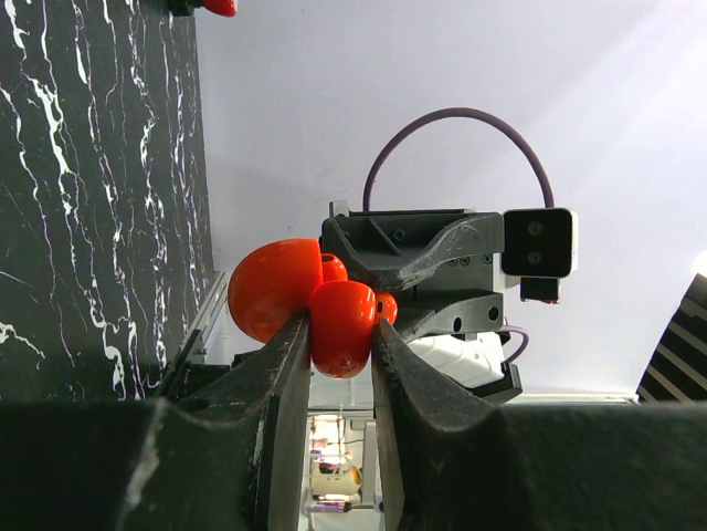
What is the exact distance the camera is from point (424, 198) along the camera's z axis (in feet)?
2.532

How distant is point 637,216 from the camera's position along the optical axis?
2.618 ft

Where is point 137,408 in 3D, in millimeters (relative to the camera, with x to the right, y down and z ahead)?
(-17, 11, 35)

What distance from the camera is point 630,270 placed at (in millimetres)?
848

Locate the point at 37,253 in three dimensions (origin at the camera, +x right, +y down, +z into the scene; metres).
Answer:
(-0.201, -0.010, 0.279)

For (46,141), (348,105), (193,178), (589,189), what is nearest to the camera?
(46,141)

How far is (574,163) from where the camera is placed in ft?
2.461

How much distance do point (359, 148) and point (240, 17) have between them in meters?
0.266

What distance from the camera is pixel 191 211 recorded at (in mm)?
628

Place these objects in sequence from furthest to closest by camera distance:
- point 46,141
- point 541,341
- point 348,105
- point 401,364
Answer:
1. point 541,341
2. point 348,105
3. point 46,141
4. point 401,364

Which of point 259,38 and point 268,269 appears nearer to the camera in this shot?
point 268,269

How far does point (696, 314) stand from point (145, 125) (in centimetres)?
244.1

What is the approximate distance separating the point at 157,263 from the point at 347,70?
417 mm

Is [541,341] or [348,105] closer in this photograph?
[348,105]

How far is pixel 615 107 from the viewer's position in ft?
2.333

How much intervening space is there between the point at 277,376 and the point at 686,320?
8.418ft

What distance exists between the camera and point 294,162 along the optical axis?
2.414ft

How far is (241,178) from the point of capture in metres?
0.744

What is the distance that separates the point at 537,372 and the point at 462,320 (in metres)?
0.843

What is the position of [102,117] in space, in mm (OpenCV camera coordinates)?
(-203, -126, 358)

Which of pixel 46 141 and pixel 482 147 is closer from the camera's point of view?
pixel 46 141

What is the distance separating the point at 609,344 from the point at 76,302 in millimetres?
990

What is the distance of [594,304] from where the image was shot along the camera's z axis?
0.881m
